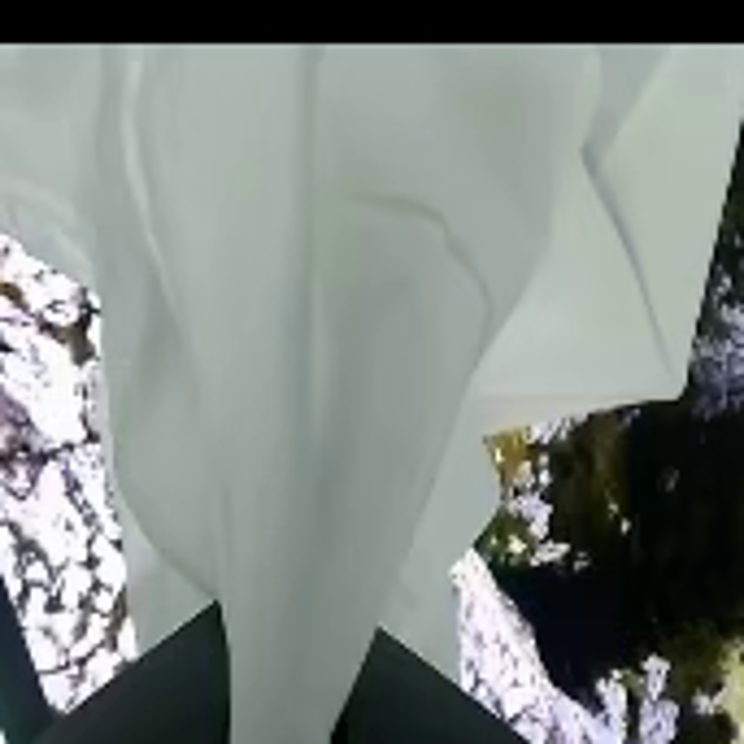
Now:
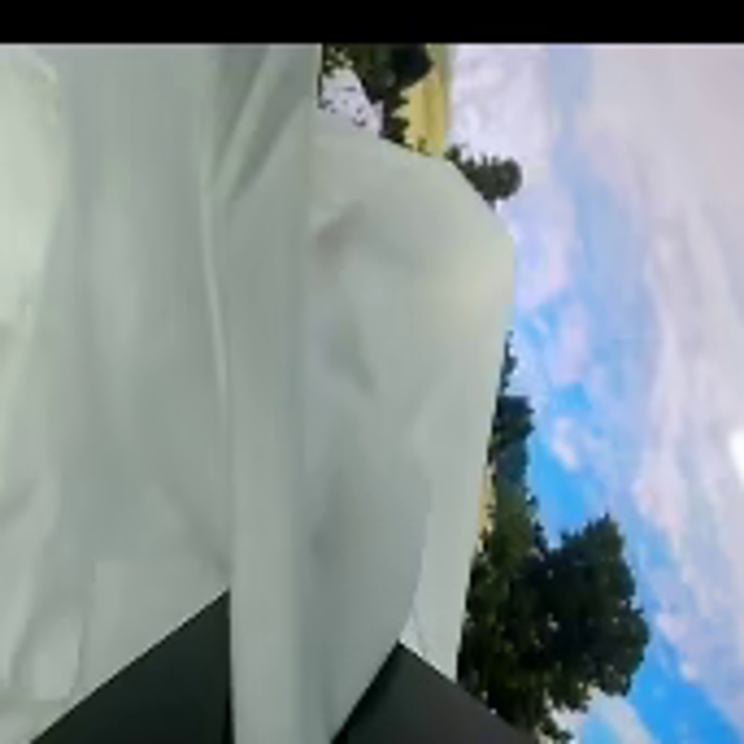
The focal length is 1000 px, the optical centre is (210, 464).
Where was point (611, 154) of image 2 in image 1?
out of view
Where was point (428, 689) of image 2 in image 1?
on the gripper
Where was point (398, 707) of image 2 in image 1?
on the gripper
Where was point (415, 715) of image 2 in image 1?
on the gripper
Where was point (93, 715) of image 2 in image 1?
on the gripper
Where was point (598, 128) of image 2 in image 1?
out of view
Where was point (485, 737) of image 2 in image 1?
on the gripper
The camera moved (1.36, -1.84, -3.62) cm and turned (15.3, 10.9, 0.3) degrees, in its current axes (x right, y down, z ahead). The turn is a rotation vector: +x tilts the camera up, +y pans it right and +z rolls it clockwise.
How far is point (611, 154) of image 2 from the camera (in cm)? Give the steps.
In image 1: out of view, so can't triangulate
Depth ≈ 52.4 cm
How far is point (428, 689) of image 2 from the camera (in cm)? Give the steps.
In image 1: it moves with the camera, so can't triangulate
Depth ≈ 12.7 cm
